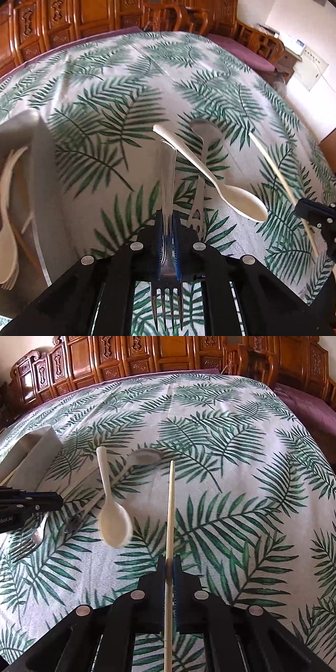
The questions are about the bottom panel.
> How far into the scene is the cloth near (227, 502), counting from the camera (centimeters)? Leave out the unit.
18
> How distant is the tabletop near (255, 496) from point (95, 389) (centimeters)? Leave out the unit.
65
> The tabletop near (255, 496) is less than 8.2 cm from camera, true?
No.
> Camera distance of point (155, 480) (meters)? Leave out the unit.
0.21
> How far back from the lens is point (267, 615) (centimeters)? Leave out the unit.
6
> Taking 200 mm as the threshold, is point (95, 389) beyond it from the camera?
Yes.
